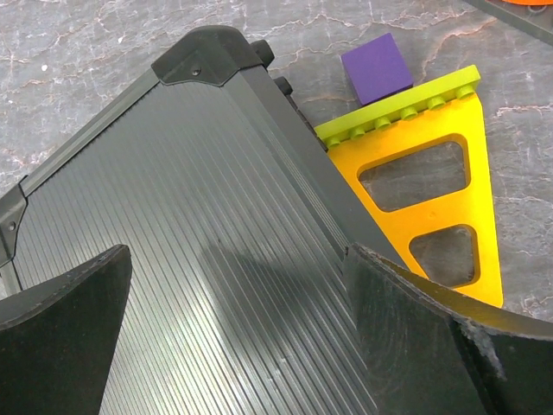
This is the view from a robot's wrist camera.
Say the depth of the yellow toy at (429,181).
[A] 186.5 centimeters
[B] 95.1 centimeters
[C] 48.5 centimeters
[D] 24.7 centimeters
[D] 24.7 centimeters
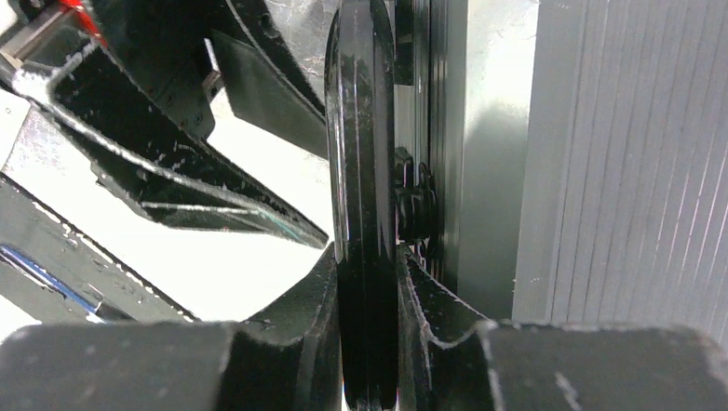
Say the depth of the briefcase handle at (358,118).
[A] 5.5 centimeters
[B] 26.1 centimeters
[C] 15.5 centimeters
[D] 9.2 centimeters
[D] 9.2 centimeters
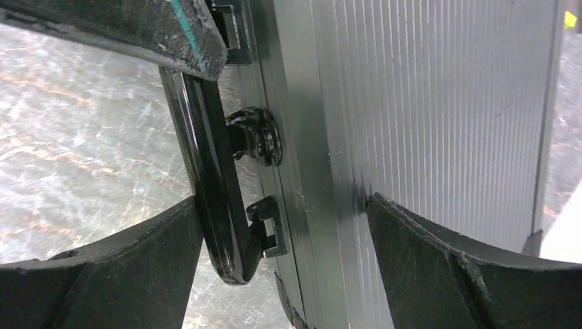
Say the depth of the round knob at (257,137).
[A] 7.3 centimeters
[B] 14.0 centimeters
[B] 14.0 centimeters
